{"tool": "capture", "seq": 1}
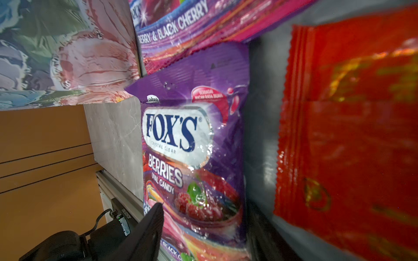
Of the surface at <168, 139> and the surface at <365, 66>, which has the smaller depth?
Should be the surface at <365, 66>.
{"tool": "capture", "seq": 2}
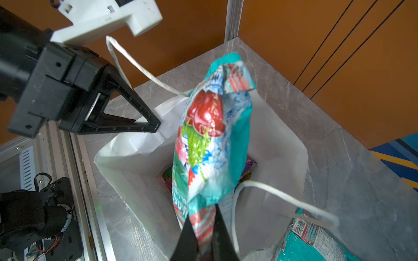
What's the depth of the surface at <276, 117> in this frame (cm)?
The camera is 18.7 cm from the surface at <276, 117>.
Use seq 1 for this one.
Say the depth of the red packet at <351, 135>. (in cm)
About 4.9 cm.
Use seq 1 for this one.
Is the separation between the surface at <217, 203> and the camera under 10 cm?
Yes
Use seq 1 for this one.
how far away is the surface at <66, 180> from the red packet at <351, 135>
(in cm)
Straight line: 68.5 cm.
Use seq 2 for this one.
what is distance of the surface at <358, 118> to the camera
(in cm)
I'd say 41.0 cm.
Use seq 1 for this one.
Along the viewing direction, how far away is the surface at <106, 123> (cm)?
Looks like 32.0 cm.
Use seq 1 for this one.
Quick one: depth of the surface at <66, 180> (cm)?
The surface at <66, 180> sits about 48.4 cm away.
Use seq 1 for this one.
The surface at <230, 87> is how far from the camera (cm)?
Depth: 6.5 cm.
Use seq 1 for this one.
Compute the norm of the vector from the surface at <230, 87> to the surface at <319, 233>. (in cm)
The distance is about 6.9 cm.
